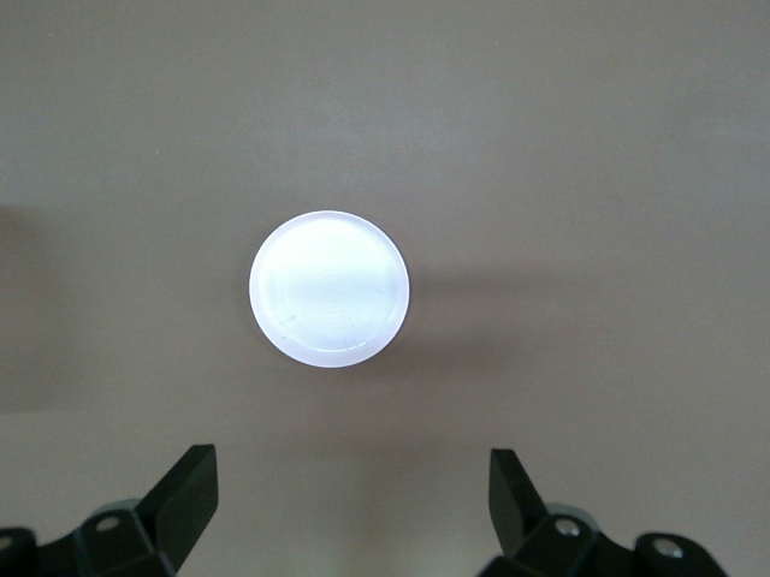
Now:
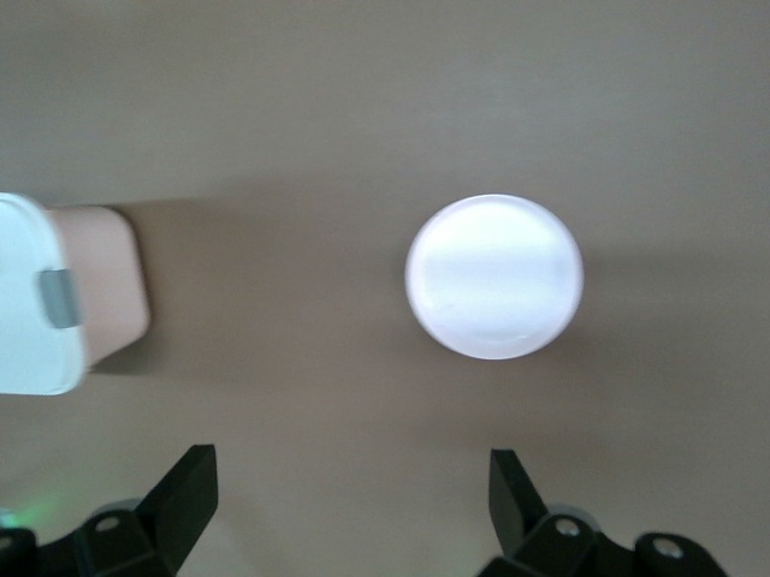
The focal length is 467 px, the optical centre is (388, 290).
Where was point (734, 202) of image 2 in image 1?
[528, 225]
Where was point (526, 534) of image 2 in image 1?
on the gripper
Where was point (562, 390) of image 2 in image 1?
[398, 393]
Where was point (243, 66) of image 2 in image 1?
[64, 62]
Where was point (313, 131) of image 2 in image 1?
[147, 139]
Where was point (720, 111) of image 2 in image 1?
[514, 149]
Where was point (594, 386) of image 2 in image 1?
[425, 387]
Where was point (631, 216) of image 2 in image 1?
[450, 235]
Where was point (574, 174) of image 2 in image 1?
[402, 196]
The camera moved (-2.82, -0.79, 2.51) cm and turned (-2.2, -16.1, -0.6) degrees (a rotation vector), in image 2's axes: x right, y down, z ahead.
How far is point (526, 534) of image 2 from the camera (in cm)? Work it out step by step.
Same point in image 1: it moves with the camera, so can't triangulate
Depth ~ 11.3 cm
